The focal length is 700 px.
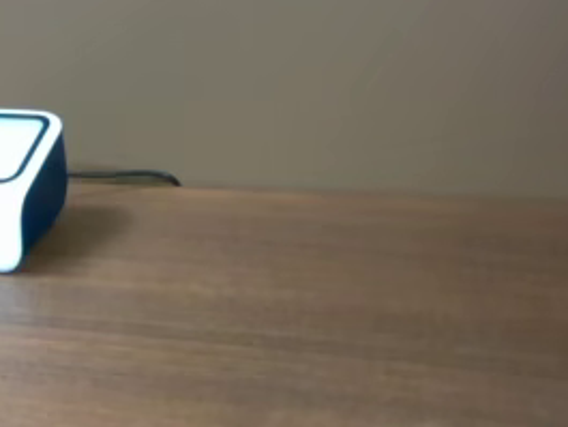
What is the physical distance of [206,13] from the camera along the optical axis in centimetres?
56.7

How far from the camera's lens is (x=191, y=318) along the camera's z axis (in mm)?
447

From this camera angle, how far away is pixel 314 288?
1.593 feet

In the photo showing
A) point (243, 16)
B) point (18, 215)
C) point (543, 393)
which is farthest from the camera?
point (243, 16)

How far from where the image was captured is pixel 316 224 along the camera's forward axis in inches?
22.60

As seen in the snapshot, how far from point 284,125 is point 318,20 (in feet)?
0.307

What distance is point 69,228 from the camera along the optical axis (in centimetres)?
55.4

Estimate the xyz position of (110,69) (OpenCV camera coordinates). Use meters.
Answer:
(-0.152, -0.125, 0.591)

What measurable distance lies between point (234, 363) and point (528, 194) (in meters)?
0.339

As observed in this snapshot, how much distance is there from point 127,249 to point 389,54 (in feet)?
0.858

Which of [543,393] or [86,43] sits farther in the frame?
[86,43]

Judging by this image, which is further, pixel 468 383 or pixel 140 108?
pixel 140 108

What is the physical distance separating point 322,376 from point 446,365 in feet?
0.239

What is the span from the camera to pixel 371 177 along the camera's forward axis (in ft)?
2.060

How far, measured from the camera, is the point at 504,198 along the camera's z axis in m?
0.625

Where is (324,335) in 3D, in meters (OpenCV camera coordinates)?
(0.023, 0.075, 0.437)

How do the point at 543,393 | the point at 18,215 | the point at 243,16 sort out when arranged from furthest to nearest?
the point at 243,16, the point at 18,215, the point at 543,393

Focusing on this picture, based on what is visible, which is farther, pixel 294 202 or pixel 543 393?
pixel 294 202

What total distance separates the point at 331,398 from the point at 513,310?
152mm

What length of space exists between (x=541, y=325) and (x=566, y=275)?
0.233ft

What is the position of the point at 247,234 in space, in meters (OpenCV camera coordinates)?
(-0.030, 0.017, 0.551)

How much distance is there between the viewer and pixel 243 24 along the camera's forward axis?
1.870ft

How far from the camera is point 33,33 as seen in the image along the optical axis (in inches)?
22.77
